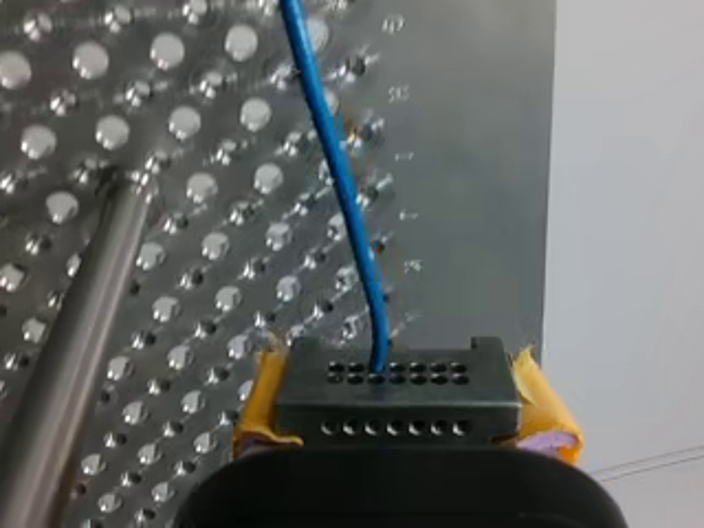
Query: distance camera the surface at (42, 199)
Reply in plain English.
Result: From the lens, the surface at (42, 199) is about 0.198 metres away.
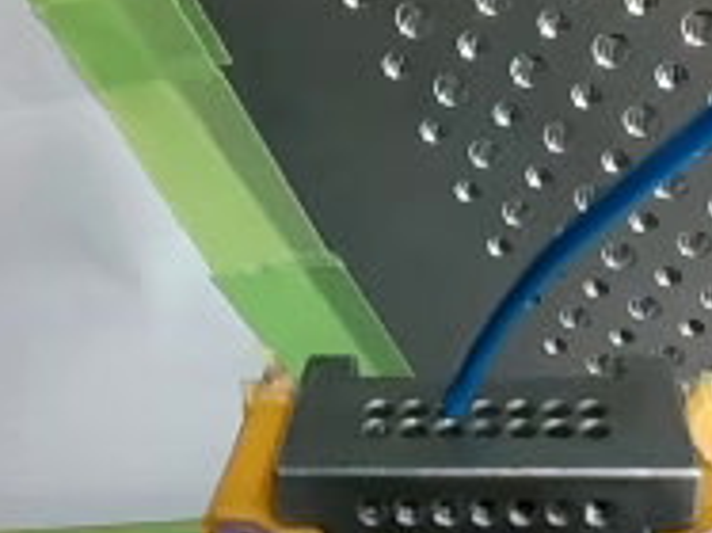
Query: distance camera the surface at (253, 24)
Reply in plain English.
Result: From the lens, the surface at (253, 24) is about 0.271 metres away.
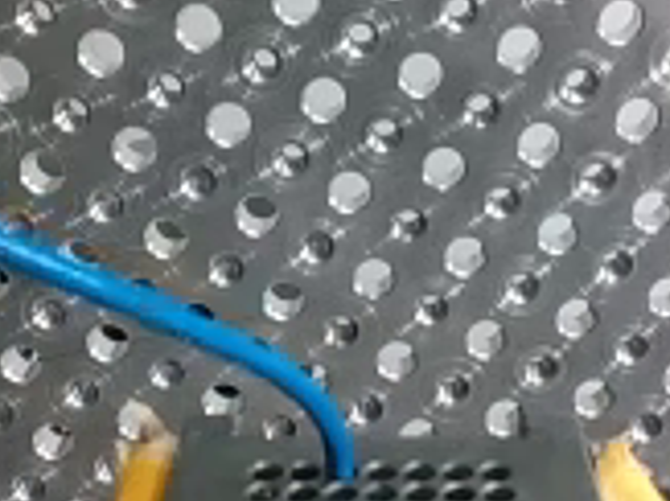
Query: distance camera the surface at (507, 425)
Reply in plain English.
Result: From the lens, the surface at (507, 425) is about 0.276 metres away.
